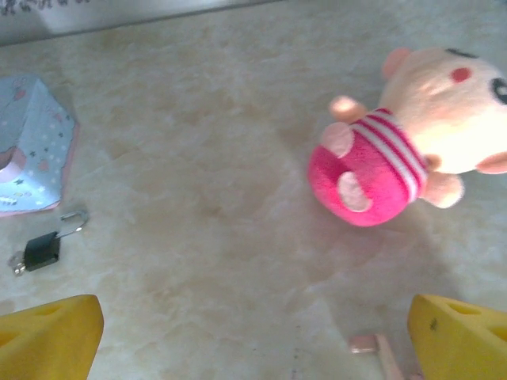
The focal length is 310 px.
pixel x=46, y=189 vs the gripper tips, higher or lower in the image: higher
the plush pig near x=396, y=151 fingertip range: 18.8 centimeters
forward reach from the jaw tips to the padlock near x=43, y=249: 17.3 centimeters
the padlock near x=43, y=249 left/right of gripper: left
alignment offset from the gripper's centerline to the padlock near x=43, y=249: left 19.9 centimeters; down 10.3 centimeters
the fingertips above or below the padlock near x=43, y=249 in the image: below
